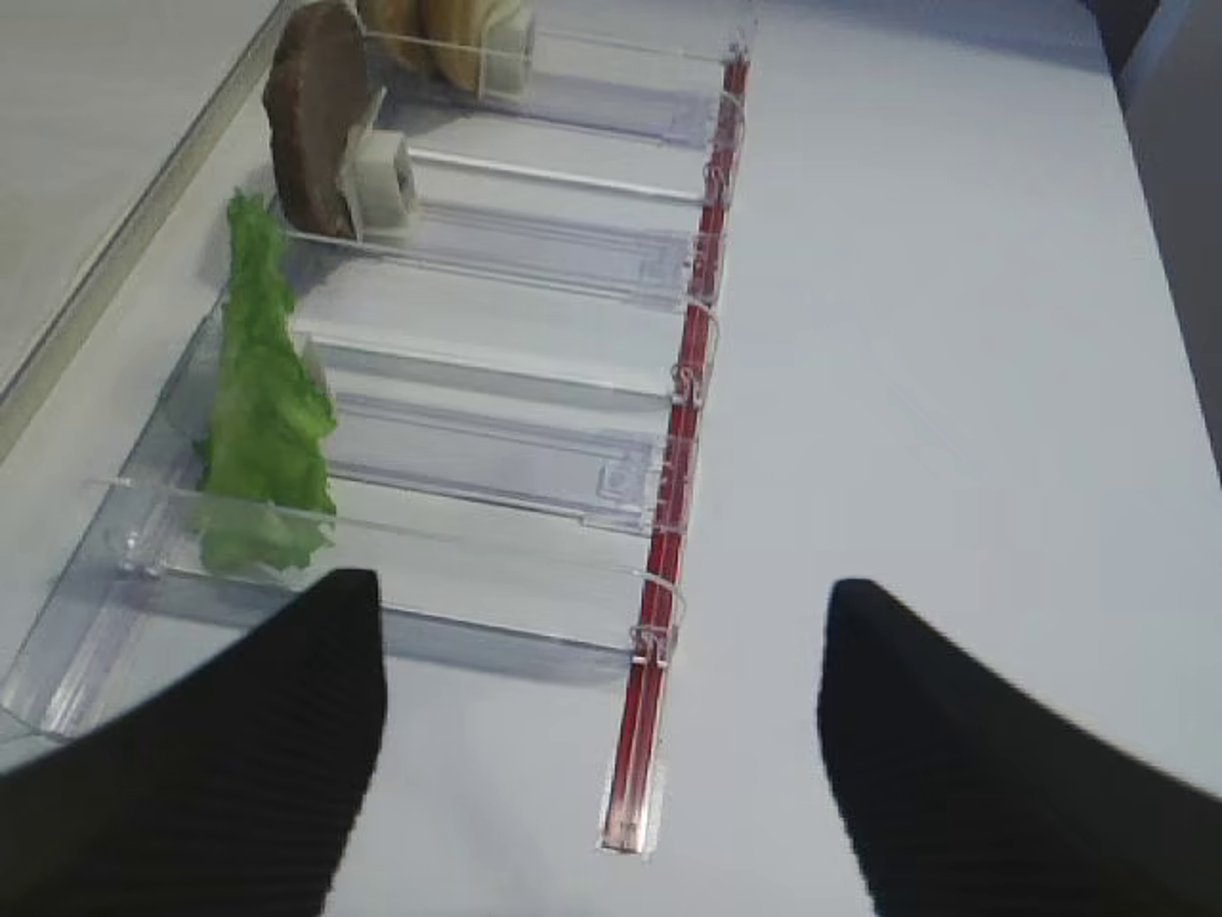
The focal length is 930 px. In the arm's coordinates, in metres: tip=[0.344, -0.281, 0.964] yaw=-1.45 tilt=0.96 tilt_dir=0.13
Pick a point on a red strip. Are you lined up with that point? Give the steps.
Red strip: pixel (625, 826)
Going straight down, the gripper lands at: (612, 850)
Offset right in the image ~ 0.004 m
Offset up in the image ~ 0.007 m
Image right, in the arm's axes = (cos(yaw), sin(yaw)) = (cos(-1.45), sin(-1.45)) = (0.121, -0.993)
Image up, in the arm's axes = (-sin(yaw), cos(yaw)) = (0.993, 0.121)
Move = offset right * image right + offset up * image up = 0.004 * (0.121, -0.993) + 0.007 * (0.993, 0.121) = (0.007, -0.003) m
Target = tip + move = (0.344, -0.281) + (0.007, -0.003) = (0.351, -0.284) m
Distance to move = sqrt(0.007**2 + (-0.003)**2) = 0.008 m
Lined up (within 0.02 m)? 0.008 < 0.02, so yes
